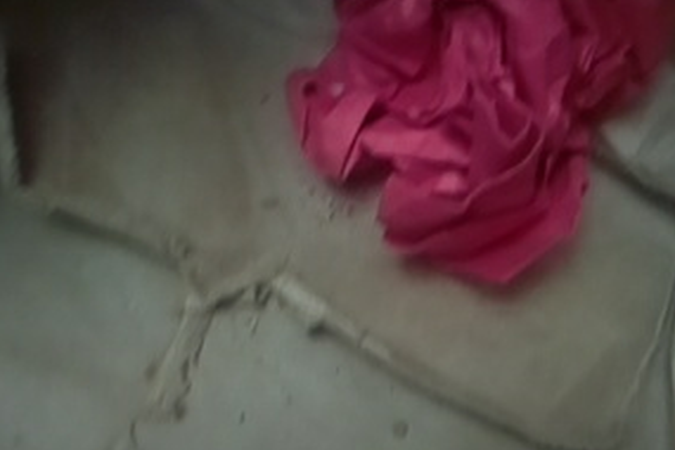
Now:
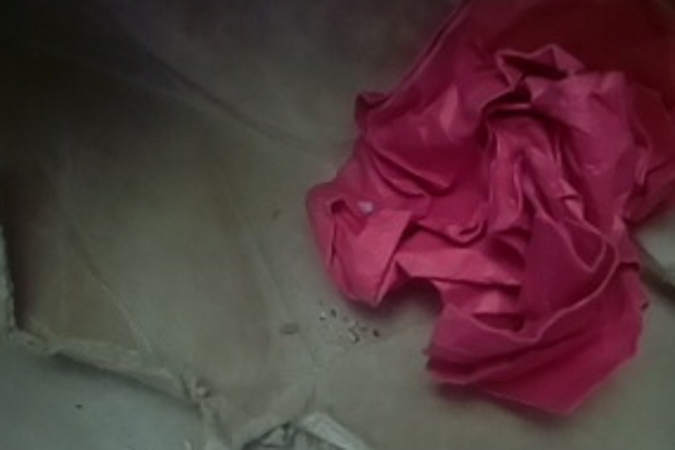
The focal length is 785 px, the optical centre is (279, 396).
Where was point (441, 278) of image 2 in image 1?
[400, 156]
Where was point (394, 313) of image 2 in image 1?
[368, 192]
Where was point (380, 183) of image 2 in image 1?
[357, 69]
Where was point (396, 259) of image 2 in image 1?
[361, 138]
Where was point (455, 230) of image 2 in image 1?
[415, 112]
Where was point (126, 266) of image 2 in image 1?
[123, 139]
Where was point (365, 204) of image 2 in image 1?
[336, 87]
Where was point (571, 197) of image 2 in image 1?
[503, 79]
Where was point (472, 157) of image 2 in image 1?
[433, 44]
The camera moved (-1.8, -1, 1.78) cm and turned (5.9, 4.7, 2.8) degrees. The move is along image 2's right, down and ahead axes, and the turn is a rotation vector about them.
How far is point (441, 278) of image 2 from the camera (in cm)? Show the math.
In image 1: (400, 156)
Lens distortion: small
With the camera's turn undone = (400, 156) rotated by (-5.9, -4.7, -2.8) degrees = (323, 240)
Disparity in x = 323 − 441 = -118 px
Pixels from centre = 323 − 279 = 44 px
Depth = (focal length × move right − pixels from centre × move ahead) / disparity = (785 × (-1.8) − 44 × 1.78) / (-118) = (-1413 − 78.32) / (-118) = -1491.32 / (-118) = 12.6 cm
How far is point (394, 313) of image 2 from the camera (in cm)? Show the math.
In image 1: (368, 192)
Lens distortion: small
With the camera's turn undone = (368, 192) rotated by (-5.9, -4.7, -2.8) degrees = (294, 275)
Disparity in x = 294 − 394 = -100 px
Pixels from centre = 294 − 279 = 15 px
Depth = (focal length × move right − pixels from centre × move ahead) / disparity = (785 × (-1.8) − 15 × 1.78) / (-100) = (-1413 − 26.7) / (-100) = -1439.7 / (-100) = 14.4 cm
